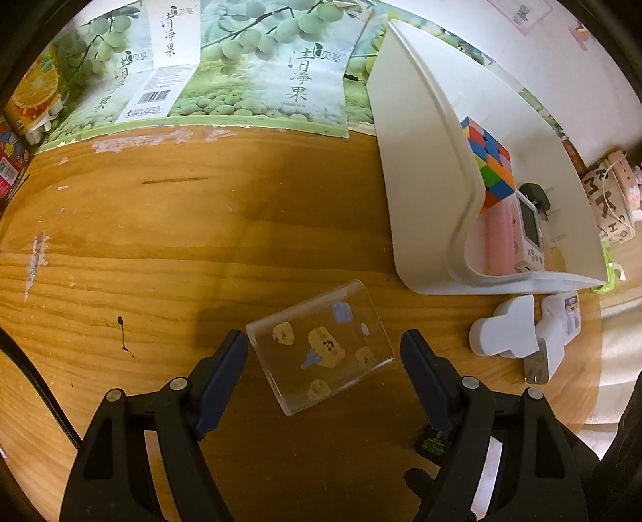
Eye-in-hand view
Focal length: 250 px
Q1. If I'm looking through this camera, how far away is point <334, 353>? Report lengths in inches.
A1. 4.1 in.

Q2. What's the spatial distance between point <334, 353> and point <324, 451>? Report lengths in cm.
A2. 7.0 cm.

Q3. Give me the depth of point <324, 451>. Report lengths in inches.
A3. 4.6 in.

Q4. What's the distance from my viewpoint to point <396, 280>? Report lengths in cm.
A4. 15.4 cm.

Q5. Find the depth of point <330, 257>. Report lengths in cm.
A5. 14.7 cm.

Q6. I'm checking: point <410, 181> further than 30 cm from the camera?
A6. No.

